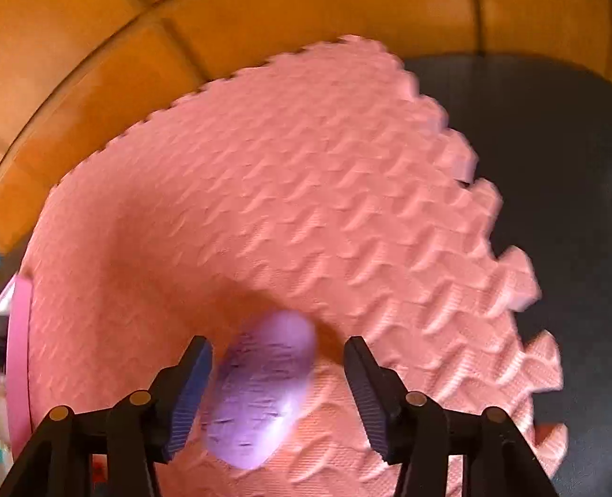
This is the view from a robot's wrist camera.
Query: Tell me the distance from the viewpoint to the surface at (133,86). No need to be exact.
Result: About 0.29m.
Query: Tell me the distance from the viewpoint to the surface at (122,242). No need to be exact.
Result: About 0.21m.
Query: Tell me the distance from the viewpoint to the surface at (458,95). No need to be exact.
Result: About 0.20m.
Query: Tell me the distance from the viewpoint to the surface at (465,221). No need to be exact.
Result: About 0.14m.
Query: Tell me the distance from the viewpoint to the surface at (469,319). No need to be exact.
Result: About 0.11m.
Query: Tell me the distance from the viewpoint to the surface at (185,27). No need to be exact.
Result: About 0.24m.
